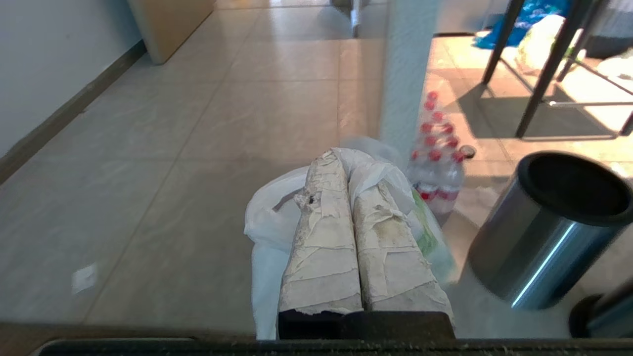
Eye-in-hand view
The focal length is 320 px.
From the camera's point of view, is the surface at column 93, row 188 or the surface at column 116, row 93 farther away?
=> surface at column 116, row 93
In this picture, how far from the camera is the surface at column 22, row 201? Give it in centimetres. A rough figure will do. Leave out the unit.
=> 109
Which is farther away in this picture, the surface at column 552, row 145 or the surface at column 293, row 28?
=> surface at column 293, row 28
